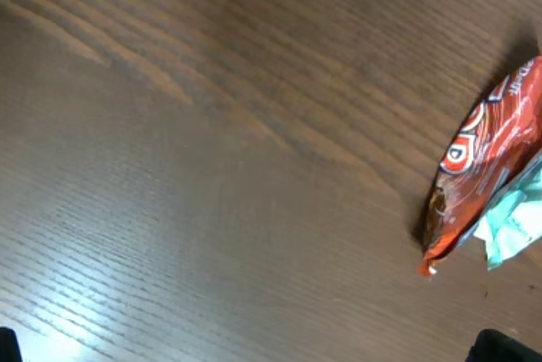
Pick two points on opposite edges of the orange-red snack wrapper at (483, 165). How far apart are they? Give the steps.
True size ≈ 4.6 cm
Opposite edges: (455, 138), (504, 185)
Size in the image = √((504 - 455)² + (185 - 138)²) = 68 px
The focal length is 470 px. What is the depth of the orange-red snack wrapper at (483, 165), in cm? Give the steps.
Distance from the camera = focal length · true size / size in the image = 470 · 4.6 / 68 = 31.8 cm
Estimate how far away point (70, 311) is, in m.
0.31
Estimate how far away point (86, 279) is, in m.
0.31
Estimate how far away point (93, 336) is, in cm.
31.7
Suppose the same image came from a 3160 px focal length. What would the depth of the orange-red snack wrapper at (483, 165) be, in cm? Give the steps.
Distance from the camera = focal length · true size / size in the image = 3160 · 4.6 / 68 = 213.8 cm
